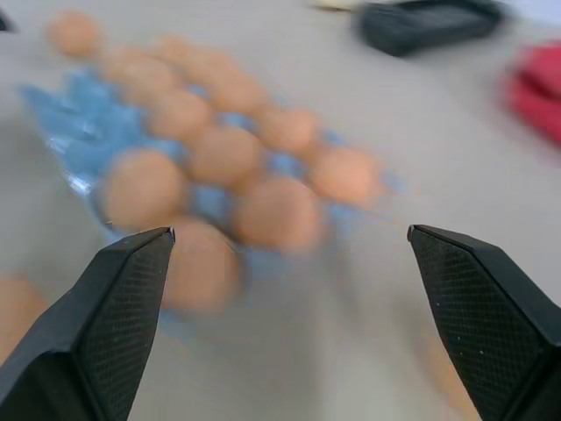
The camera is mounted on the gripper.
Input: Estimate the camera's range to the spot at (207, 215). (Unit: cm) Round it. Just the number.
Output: 17
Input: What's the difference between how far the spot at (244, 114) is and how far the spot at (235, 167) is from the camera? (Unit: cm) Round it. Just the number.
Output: 5
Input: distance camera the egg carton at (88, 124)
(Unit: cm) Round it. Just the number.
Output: 21
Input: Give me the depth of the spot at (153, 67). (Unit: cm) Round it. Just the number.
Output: 24
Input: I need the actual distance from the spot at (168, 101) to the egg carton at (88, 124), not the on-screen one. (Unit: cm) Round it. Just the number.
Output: 5
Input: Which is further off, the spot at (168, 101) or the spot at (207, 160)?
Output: spot at (168, 101)
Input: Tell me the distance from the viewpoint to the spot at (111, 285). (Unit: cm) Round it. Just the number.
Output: 6
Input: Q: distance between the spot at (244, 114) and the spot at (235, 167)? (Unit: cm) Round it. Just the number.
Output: 6
